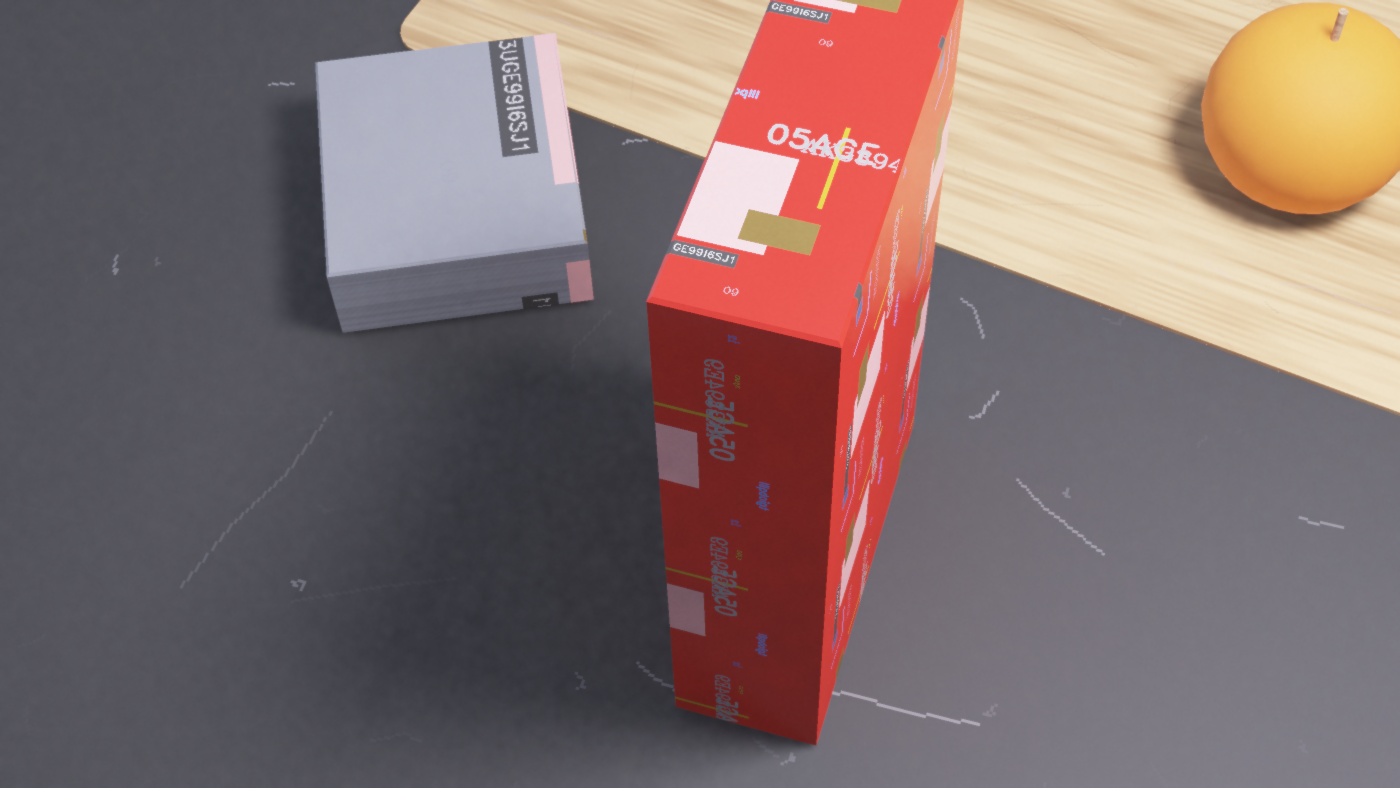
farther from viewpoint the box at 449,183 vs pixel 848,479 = box at 449,183
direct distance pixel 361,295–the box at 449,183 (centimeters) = 4.0
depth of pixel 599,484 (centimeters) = 52.9
